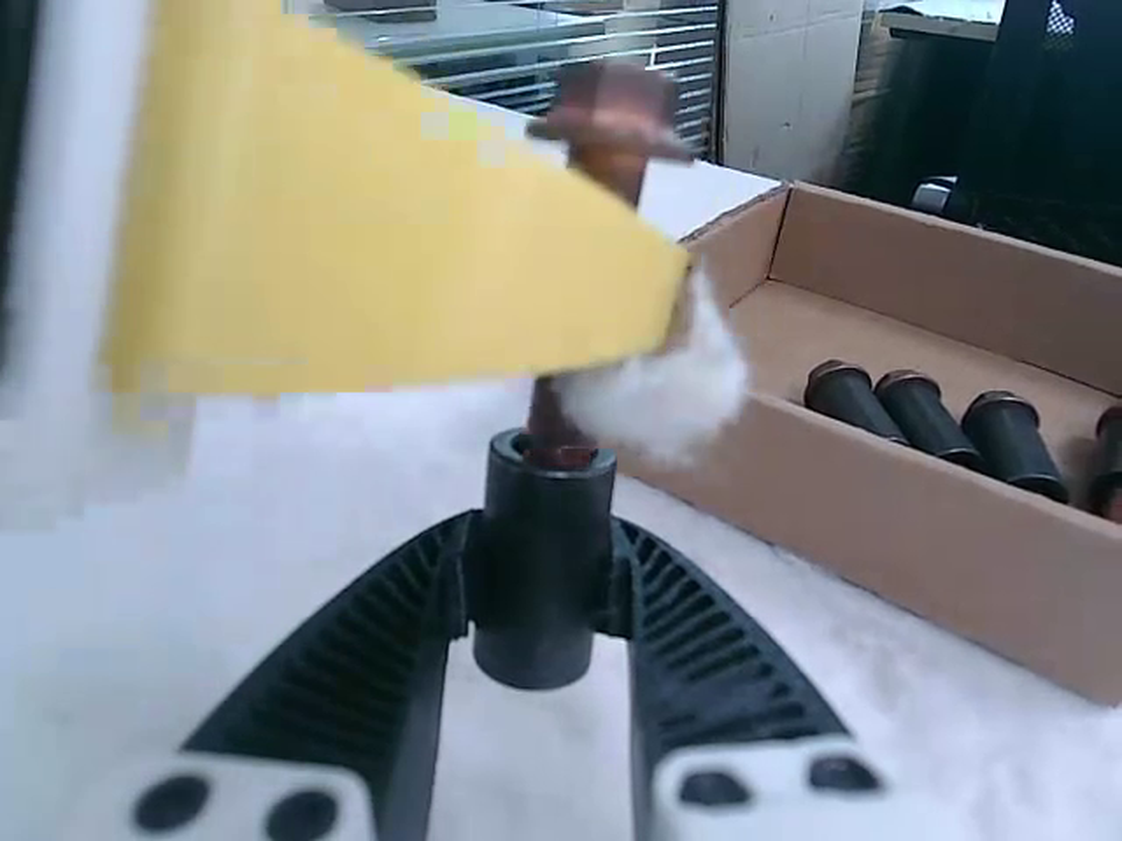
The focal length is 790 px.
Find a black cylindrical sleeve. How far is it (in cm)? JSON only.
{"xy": [540, 508], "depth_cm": 10.9}
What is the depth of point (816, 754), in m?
0.077
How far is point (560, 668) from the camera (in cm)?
11.9
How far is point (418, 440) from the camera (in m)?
0.235
